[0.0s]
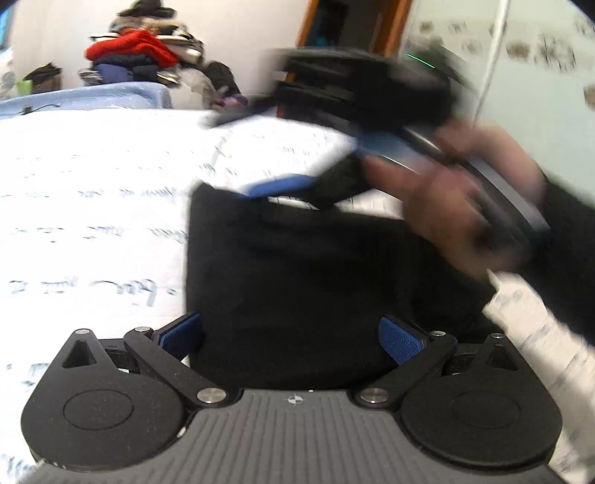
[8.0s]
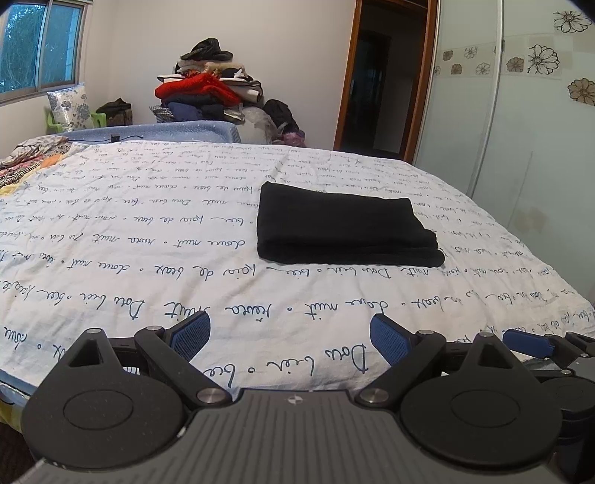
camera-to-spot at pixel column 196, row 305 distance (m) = 0.247
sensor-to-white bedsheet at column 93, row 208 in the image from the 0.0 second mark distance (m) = 0.214
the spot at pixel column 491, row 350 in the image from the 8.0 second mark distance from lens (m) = 0.077
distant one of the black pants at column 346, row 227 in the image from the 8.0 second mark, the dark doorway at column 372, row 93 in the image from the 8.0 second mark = dark doorway
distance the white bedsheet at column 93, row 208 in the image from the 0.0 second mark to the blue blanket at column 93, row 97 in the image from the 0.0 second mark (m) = 1.018
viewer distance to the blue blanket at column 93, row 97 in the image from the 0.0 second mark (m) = 0.775
